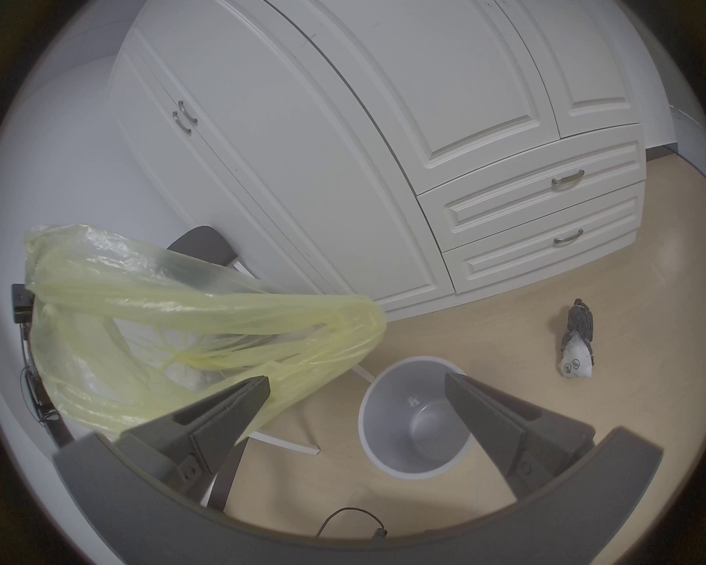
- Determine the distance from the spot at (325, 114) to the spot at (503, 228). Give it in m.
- I'd say 0.52 metres.
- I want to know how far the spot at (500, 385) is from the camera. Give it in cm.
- Roughly 39 centimetres.
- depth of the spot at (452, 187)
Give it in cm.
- Its depth is about 38 centimetres.
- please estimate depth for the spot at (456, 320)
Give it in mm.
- The depth is 623 millimetres.
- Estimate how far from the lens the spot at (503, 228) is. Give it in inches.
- Estimated at 16 inches.
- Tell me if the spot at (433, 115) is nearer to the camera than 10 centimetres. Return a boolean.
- false
